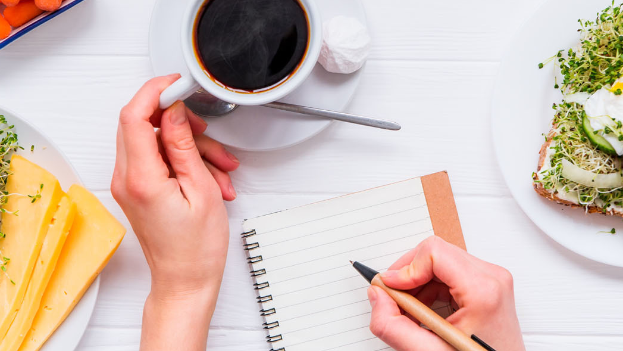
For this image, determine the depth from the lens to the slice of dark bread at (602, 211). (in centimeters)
48.9
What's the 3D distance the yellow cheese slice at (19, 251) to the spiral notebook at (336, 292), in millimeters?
211
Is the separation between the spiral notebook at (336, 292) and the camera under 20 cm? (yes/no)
No
